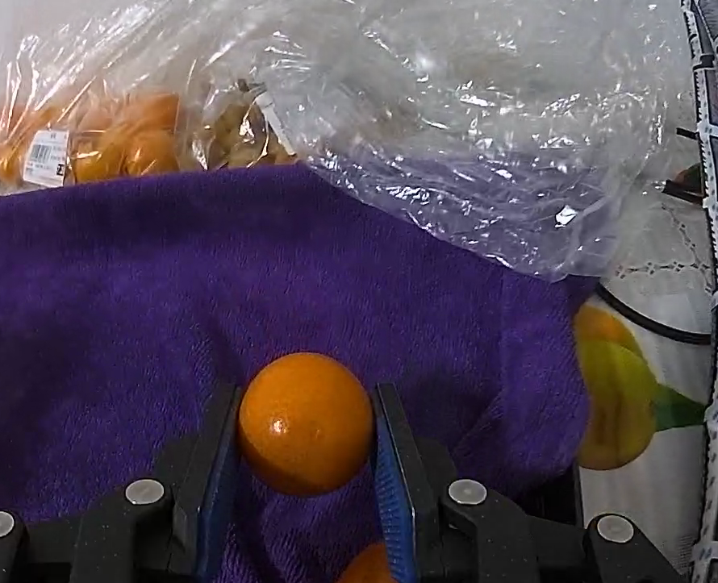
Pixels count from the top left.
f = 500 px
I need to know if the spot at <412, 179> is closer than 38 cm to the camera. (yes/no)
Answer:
yes
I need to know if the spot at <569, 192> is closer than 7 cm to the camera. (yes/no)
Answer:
no
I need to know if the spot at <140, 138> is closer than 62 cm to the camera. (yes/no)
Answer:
yes
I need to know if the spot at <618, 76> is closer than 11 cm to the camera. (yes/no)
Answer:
no
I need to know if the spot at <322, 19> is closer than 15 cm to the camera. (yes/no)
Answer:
no
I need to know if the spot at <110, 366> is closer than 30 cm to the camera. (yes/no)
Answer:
yes
